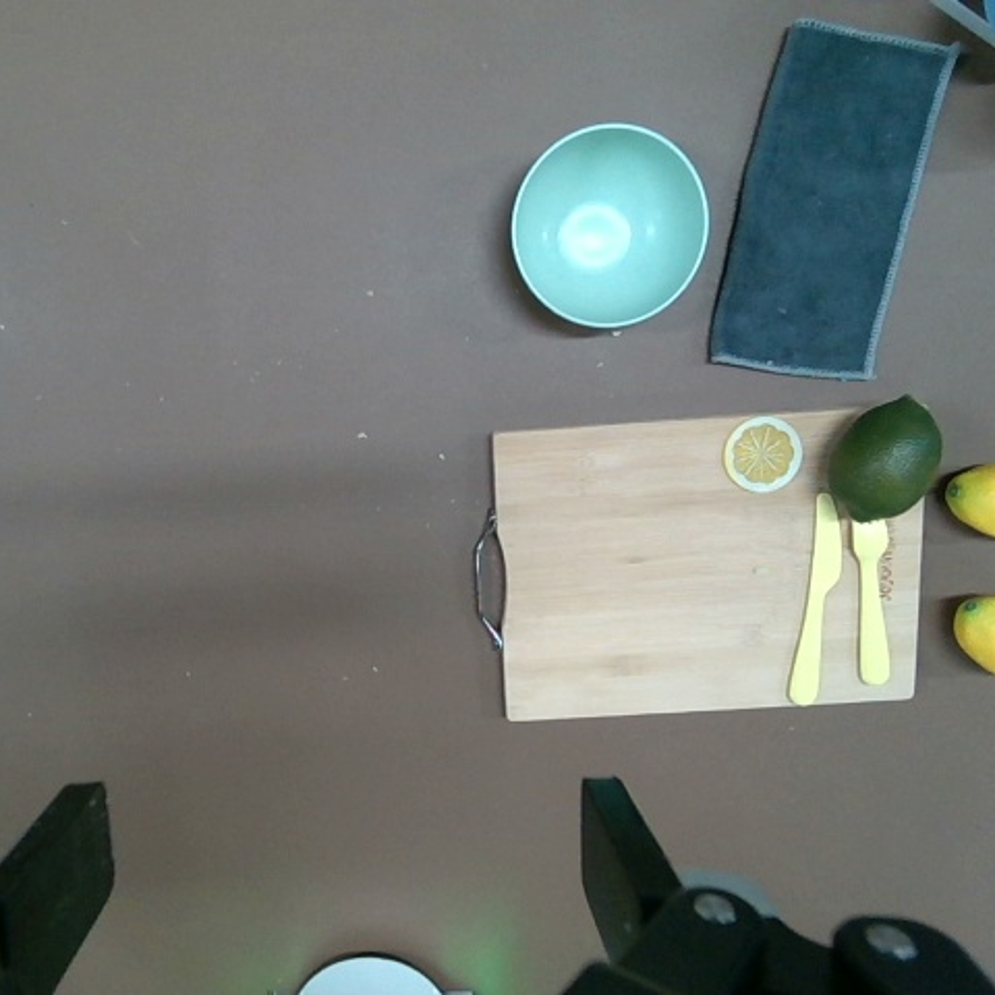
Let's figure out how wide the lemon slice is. 5.8 centimeters
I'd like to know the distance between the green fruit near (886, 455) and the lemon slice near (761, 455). 8.6 centimeters
